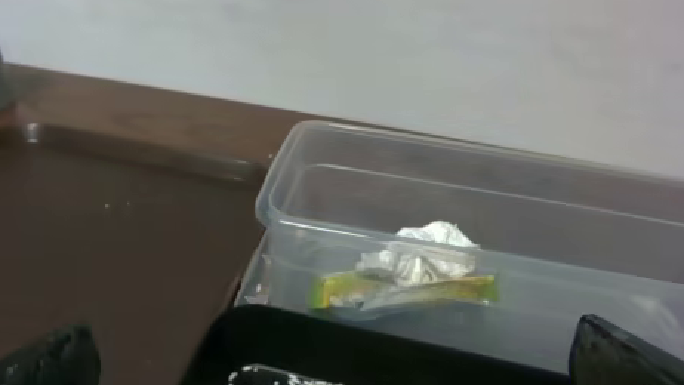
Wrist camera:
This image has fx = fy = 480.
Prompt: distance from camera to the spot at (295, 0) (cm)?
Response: 53.6

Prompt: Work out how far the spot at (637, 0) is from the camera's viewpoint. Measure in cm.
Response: 48.8

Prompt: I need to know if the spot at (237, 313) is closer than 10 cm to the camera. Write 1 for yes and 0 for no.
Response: 0

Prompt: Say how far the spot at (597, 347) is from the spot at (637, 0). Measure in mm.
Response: 524

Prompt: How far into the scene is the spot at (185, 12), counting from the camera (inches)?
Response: 22.1

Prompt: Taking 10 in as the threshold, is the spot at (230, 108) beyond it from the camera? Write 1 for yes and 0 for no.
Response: 1

